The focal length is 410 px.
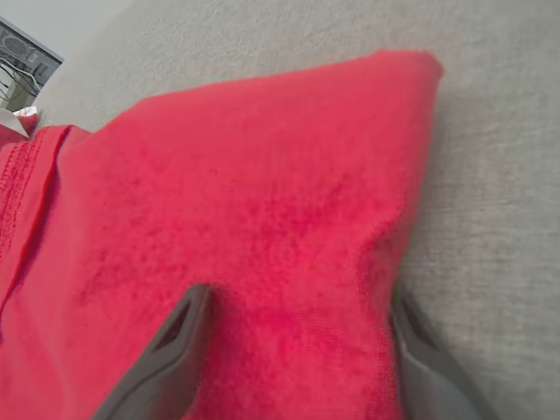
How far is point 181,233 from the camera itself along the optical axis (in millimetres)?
110

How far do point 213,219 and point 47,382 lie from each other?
0.261ft

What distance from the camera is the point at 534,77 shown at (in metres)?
0.093

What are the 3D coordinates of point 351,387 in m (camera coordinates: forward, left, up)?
(0.078, -0.014, -0.035)

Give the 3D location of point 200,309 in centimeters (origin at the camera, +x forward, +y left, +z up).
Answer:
(9.3, 1.8, -2.3)

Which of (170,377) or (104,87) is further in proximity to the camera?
(104,87)

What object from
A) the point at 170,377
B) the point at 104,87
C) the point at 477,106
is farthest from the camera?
the point at 104,87

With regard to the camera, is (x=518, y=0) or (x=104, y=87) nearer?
(x=518, y=0)

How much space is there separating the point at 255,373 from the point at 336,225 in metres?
0.037

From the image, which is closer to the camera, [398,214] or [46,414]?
[398,214]

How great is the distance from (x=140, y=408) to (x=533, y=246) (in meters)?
0.079

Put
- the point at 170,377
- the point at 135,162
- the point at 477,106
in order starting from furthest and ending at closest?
the point at 135,162 → the point at 477,106 → the point at 170,377

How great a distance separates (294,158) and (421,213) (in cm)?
3.3

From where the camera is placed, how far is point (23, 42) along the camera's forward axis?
4.350 feet

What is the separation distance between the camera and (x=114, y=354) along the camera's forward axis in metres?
0.110

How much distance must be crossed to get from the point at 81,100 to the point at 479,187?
1.148 feet

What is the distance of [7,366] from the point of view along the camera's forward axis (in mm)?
144

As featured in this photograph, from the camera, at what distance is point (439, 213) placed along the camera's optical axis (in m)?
0.094

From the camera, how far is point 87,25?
928 millimetres

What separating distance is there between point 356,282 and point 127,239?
2.70 inches

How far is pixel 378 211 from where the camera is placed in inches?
3.33

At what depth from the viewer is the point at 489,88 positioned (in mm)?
99

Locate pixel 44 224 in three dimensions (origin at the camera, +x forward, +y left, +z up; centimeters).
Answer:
(16.1, 9.2, -0.6)
